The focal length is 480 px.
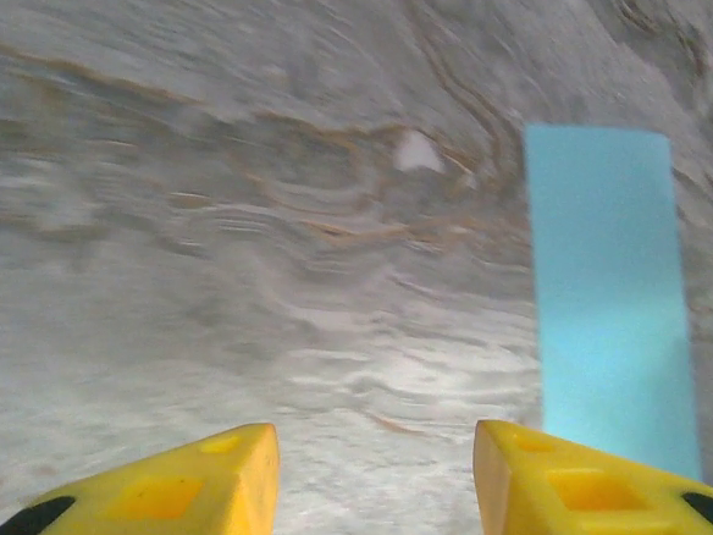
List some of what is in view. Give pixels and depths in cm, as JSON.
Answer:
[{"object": "paper", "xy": [606, 292], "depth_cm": 23.7}]

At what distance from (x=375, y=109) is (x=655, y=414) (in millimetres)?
212

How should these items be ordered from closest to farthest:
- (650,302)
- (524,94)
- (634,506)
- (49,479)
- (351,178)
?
(634,506) < (49,479) < (351,178) < (524,94) < (650,302)

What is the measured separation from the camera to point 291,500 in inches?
6.96

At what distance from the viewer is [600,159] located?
240 mm

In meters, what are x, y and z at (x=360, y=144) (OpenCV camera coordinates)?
(0.002, -0.050, 0.193)

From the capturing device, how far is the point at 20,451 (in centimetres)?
14.8

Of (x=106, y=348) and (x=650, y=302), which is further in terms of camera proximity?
(x=650, y=302)

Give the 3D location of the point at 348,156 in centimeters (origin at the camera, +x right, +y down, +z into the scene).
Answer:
(-0.3, -4.4, 19.1)

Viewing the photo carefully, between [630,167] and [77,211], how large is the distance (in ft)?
0.837

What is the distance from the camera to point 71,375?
0.154 meters

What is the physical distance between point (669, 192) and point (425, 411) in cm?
18.6

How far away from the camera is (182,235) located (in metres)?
0.168

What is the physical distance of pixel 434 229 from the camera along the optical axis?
20.4 cm

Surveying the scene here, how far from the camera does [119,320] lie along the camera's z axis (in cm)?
15.9

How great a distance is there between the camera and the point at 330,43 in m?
0.191

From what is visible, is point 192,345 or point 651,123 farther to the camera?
point 651,123

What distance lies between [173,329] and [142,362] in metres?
0.015
